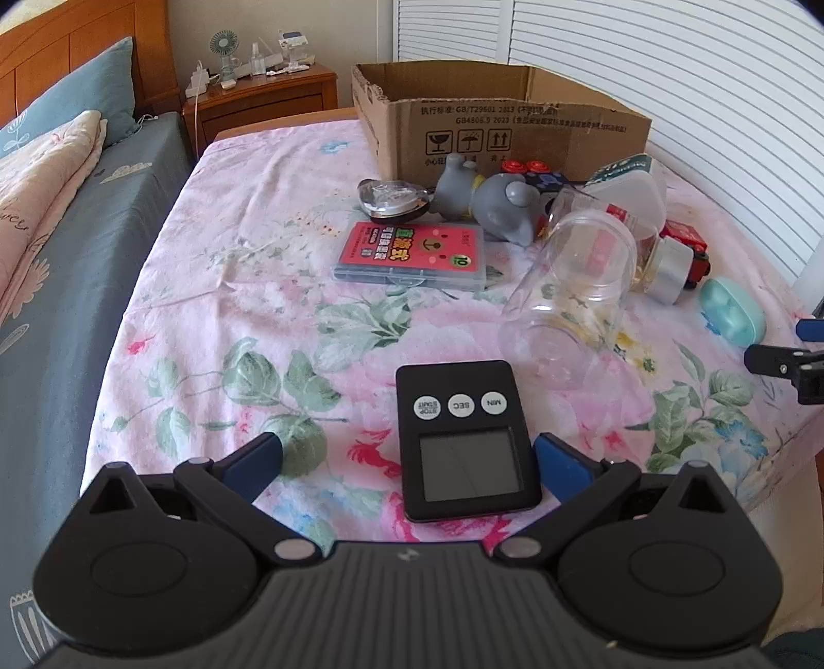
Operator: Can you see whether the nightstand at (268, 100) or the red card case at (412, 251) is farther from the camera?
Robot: the nightstand
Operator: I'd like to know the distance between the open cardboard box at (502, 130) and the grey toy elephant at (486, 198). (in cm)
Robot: about 8.5 cm
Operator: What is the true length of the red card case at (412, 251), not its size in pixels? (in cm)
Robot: about 8.3 cm
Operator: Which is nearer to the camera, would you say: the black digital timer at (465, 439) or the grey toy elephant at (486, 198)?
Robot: the black digital timer
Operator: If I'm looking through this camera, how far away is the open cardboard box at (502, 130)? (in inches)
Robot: about 9.9 in
